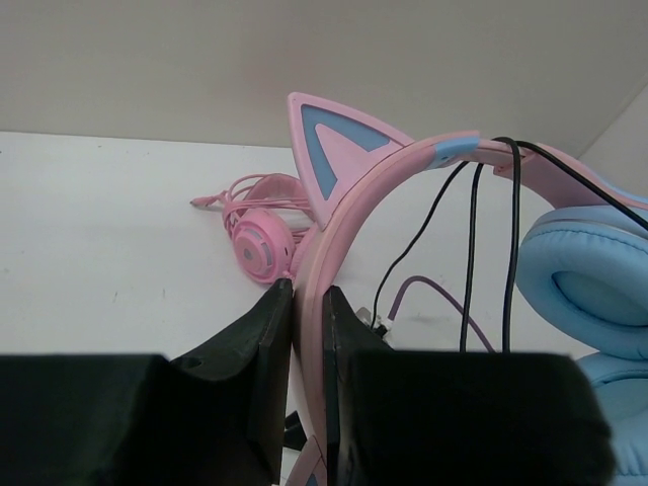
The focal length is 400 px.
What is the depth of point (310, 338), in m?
0.13
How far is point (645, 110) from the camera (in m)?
0.72
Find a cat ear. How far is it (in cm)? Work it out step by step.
Pixel: (340, 142)
Edges: (288, 102), (361, 177)
Size in pixels = sqrt((361 - 288)^2 + (177 - 102)^2) = 105 px
Real size ≈ 3.8 cm
Distance = focal length * real size / size in pixels = 400 * 3.8 / 105 = 14.5 cm
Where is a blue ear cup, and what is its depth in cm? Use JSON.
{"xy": [583, 255], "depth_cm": 17.4}
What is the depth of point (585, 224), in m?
0.17
